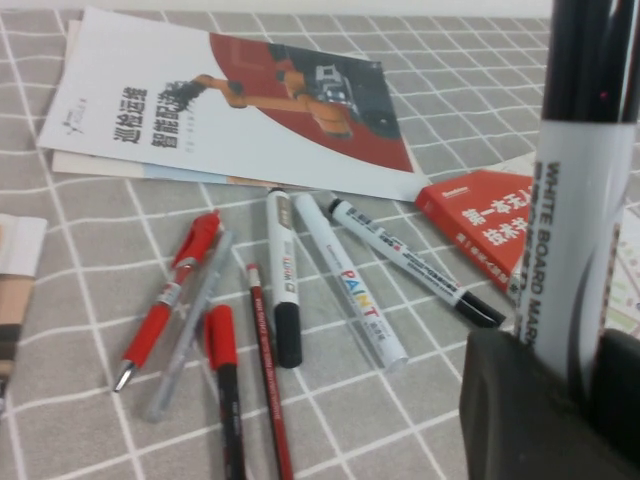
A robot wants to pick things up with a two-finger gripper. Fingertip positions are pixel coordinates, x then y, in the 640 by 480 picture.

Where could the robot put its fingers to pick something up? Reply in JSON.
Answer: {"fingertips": [[388, 279], [423, 254]]}

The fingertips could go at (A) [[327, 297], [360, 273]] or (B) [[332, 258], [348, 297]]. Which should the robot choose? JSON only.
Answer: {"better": "A", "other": "too_narrow"}

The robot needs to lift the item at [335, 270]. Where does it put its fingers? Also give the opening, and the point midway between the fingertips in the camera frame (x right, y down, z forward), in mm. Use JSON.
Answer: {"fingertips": [[317, 281], [362, 273]], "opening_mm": 35, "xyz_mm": [17, 19, 400]}

